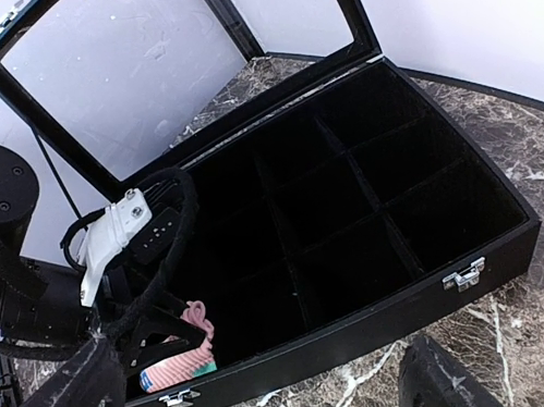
lateral delta fingertips to the metal latch seen at x=179, y=402
Measure in millimeters. Answer in JSON. Positive means right. -> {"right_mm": -67}
lateral delta fingertips to the black box seen at x=334, y=147
Measure in millimeters. Answer in JSON. Count right as positive. -> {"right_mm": 66}
How far away along the pointing direction is the black box seen at x=334, y=147 from the gripper fingertips (millimeters)? Answer in JSON. -> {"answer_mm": 284}
How much more must the gripper move forward for its fingers to be level with the metal latch seen at x=179, y=402 (millimeters)? Answer in JSON. -> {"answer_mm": 95}
